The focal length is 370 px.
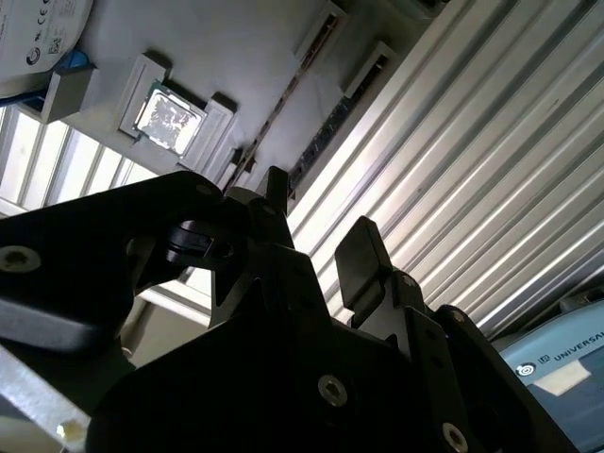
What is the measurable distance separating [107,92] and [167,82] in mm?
41

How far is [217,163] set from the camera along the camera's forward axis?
263 mm

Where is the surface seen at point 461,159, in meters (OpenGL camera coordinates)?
(0.117, 0.049, -0.270)

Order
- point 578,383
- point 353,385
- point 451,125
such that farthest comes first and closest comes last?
point 578,383, point 451,125, point 353,385

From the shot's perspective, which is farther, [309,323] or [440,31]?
[440,31]

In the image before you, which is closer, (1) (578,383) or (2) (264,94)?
(2) (264,94)

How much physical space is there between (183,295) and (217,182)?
0.410ft

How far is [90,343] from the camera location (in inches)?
2.47

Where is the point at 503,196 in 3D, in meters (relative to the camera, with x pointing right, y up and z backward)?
(0.156, 0.022, -0.285)

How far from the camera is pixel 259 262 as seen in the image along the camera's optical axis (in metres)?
0.09

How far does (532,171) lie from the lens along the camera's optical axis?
0.27m

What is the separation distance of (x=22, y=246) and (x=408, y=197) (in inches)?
10.16

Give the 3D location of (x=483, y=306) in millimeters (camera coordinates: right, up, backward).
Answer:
(168, -74, -341)

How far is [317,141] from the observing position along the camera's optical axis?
0.26 metres

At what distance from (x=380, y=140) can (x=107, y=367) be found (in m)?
0.23

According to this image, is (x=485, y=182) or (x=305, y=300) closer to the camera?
(x=305, y=300)

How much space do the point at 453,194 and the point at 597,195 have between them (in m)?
0.11

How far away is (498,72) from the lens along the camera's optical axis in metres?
0.24

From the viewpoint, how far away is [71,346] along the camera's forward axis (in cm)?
6.2

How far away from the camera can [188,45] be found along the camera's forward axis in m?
0.23

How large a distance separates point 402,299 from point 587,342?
0.30 metres

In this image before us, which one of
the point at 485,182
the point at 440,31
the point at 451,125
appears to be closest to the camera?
the point at 440,31

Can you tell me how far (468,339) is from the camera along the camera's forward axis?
0.10 metres
